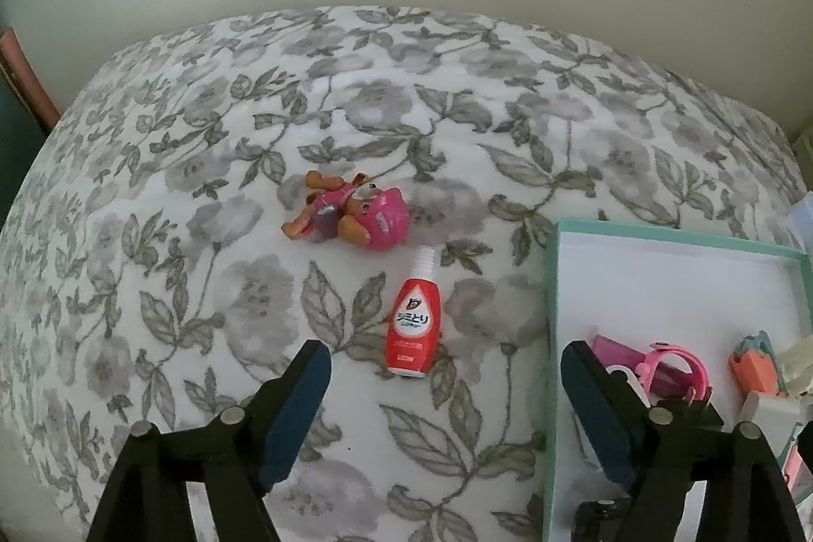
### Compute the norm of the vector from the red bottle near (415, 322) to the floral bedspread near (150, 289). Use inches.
Somewhere around 8.3 inches.

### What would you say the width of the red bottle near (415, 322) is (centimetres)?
Somewhere near 2.6 centimetres.

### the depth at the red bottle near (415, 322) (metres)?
Somewhere near 0.179 metres.

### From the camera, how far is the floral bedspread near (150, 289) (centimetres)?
Roughly 19.7 centimetres from the viewpoint.

